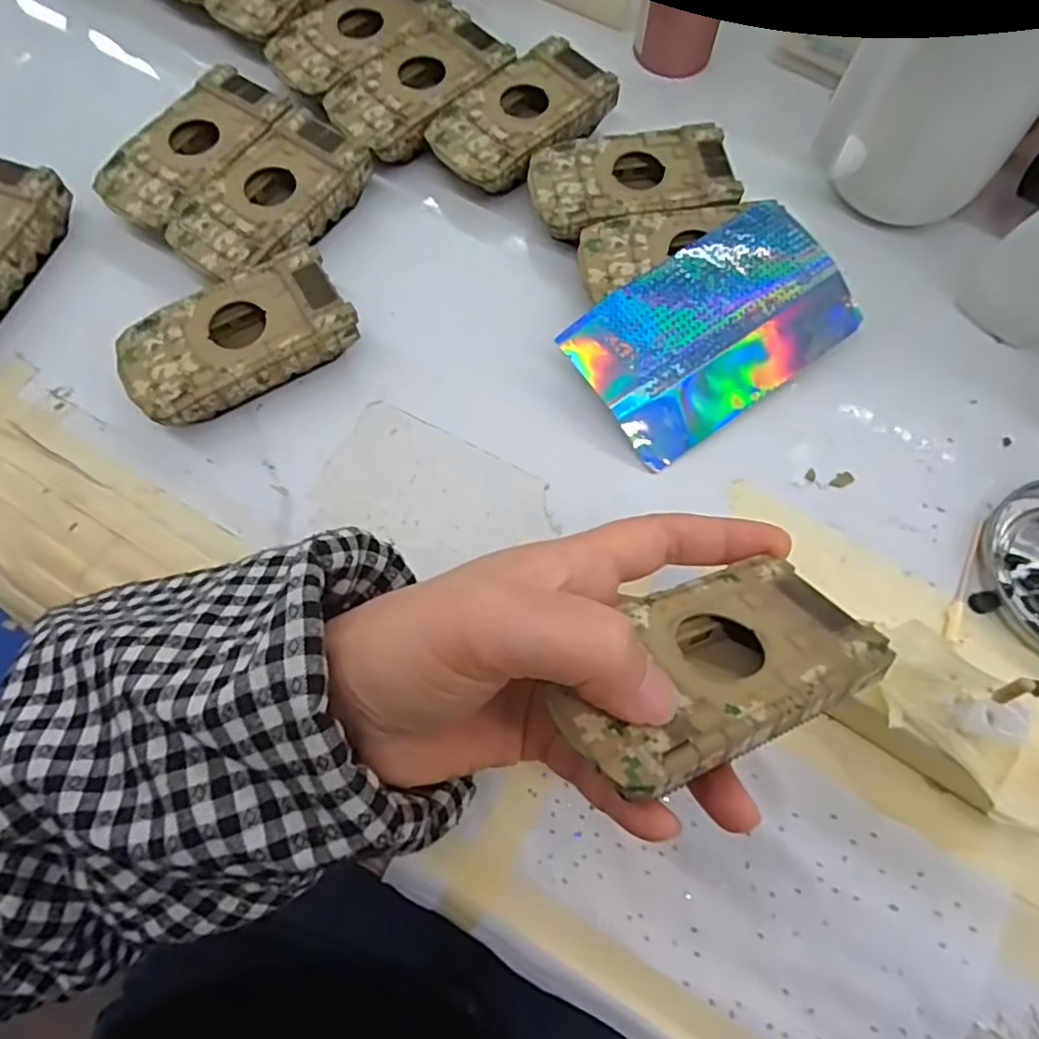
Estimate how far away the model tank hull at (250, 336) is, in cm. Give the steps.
Endpoints: (125, 393), (338, 292)
Real span ≈ 10.5 cm
Apparent span = √((338 - 125)² + (393 - 292)²) = 236 px
Focal length ≈ 630 px
Depth = focal length · real span / apparent span = 630 · 10.5 / 236 = 28.0 cm
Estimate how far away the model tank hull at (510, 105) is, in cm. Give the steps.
Endpoints: (447, 169), (594, 64)
Real span ≈ 9.4 cm
Apparent span = √((594 - 447)² + (169 - 64)²) = 181 px
Depth = focal length · real span / apparent span = 630 · 9.4 / 181 = 32.7 cm
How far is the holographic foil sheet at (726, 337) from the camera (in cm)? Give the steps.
Endpoints: (604, 404), (825, 250)
Real span ≈ 12.1 cm
Apparent span = √((825 - 604)² + (404 - 250)²) = 269 px
Depth = focal length · real span / apparent span = 630 · 12.1 / 269 = 28.3 cm
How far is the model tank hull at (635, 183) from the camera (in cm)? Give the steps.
Endpoints: (531, 202), (726, 153)
Real span ≈ 10.0 cm
Apparent span = √((726 - 531)² + (202 - 153)²) = 201 px
Depth = focal length · real span / apparent span = 630 · 10.0 / 201 = 31.3 cm
